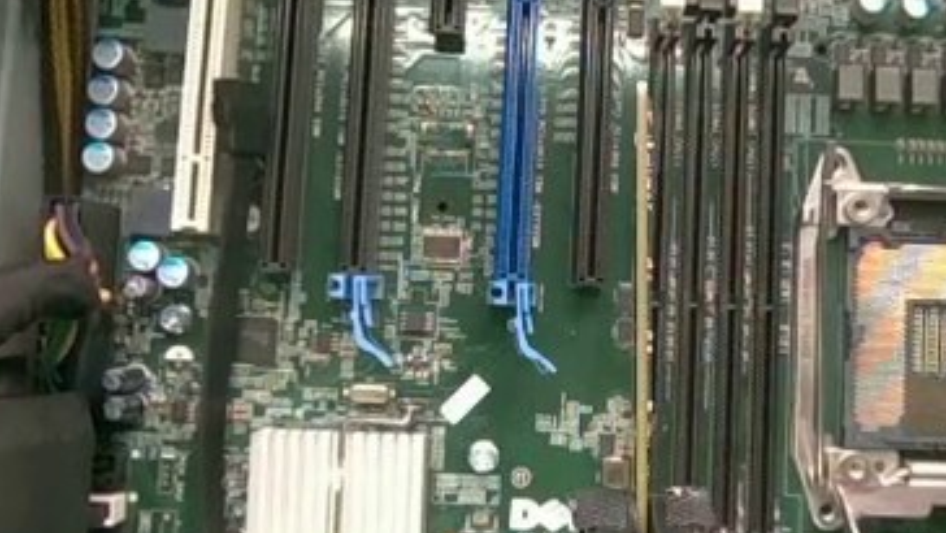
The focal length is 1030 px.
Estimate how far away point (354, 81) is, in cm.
27.4
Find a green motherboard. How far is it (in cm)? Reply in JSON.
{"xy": [443, 219], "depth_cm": 27.6}
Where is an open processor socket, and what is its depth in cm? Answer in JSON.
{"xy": [926, 339], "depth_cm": 27.9}
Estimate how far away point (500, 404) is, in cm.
27.2
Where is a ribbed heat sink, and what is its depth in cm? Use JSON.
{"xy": [336, 513], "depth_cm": 26.0}
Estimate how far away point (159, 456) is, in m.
0.27
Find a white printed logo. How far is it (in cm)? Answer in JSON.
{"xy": [536, 518], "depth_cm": 26.9}
